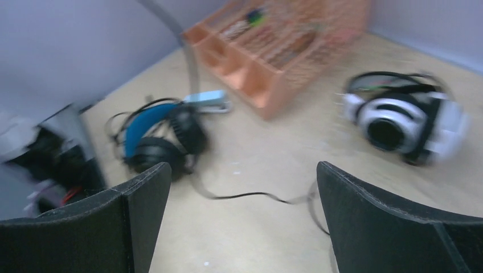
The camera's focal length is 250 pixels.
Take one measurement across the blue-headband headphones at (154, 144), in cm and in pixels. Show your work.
Real span ≈ 17.4 cm
Opposite edges: (123, 160), (200, 122)
Span in pixels = √((200 - 123)² + (160 - 122)²) = 86 px
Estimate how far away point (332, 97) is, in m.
0.525
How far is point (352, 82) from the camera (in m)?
0.488
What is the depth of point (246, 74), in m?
0.535
